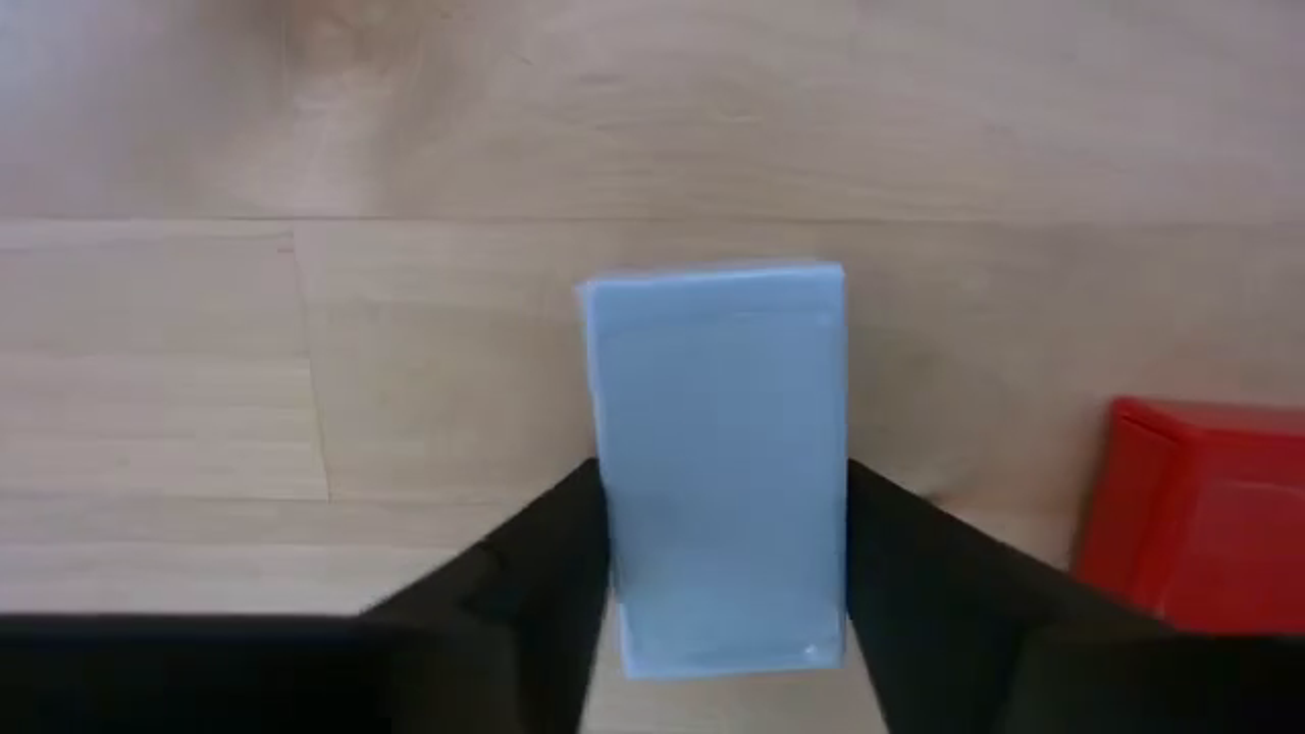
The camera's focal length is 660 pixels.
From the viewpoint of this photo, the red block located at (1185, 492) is 8.8 centimetres away.
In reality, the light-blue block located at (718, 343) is 3.3 centimetres wide.
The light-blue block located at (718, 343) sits 8.6 centimetres from the camera.
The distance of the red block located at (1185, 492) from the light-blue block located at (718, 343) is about 6.6 centimetres.
